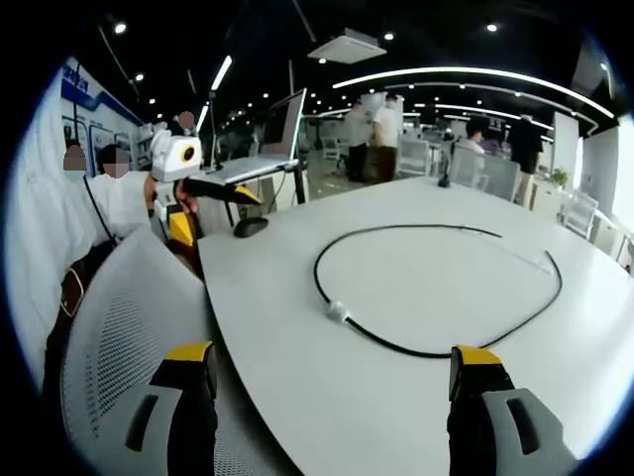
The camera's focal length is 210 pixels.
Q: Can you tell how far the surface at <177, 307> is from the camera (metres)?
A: Approx. 0.24 m.
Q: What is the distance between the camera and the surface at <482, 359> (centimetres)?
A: Approx. 7 cm.
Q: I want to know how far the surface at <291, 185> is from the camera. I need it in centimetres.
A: Approx. 201 cm.
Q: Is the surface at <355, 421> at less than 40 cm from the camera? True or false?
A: True.
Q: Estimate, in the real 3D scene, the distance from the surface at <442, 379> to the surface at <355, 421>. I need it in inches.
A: Approx. 4 in.
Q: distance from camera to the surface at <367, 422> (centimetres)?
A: Approx. 15 cm.
